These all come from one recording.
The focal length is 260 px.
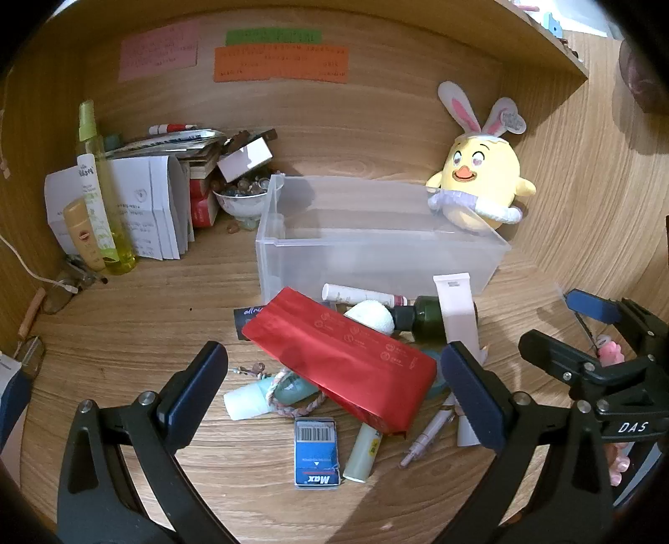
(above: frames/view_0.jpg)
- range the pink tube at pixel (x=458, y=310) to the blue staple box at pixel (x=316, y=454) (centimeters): 15.1
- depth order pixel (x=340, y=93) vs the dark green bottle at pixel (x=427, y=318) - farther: pixel (x=340, y=93)
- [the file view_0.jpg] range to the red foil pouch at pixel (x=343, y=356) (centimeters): 15.6
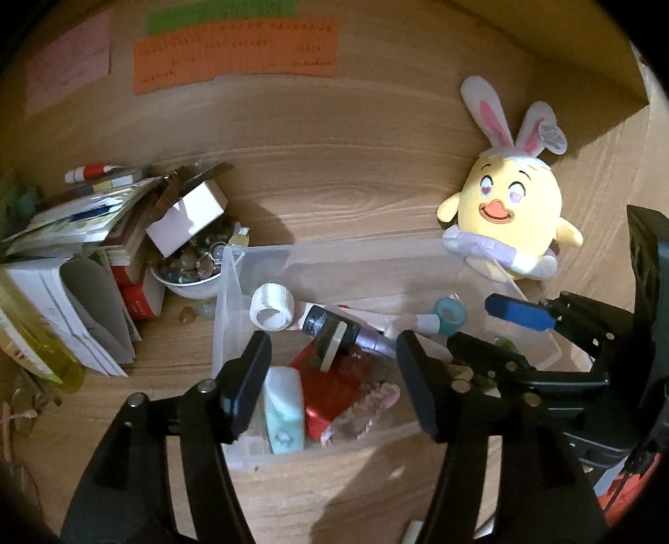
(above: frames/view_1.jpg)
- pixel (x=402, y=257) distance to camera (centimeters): 24.5
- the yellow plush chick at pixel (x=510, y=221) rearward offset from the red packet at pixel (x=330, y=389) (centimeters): 7.8
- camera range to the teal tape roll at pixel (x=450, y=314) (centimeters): 24.3
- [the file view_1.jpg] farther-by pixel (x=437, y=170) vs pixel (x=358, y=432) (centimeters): 16.5
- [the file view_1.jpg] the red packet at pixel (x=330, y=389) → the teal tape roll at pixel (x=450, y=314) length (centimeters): 14.7
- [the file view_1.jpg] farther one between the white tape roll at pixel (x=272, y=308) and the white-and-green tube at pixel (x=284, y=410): white tape roll
